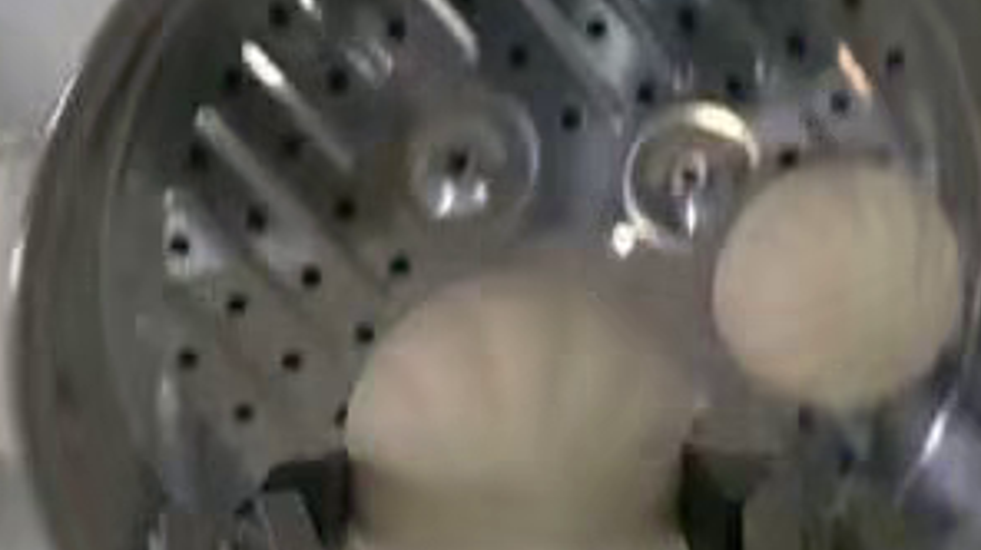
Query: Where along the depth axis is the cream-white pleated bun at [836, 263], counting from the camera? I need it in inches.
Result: 12.7 inches
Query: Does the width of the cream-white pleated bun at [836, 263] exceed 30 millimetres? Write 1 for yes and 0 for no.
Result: 1
